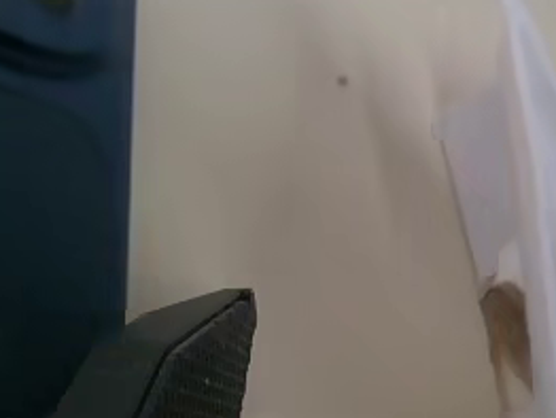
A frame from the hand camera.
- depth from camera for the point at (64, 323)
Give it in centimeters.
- 10.1 centimeters
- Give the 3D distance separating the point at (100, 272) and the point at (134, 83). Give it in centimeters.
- 3.5 centimeters
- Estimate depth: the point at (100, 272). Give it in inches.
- 4.3 inches
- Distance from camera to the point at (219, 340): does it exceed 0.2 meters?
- nope
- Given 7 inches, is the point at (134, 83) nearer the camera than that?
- yep
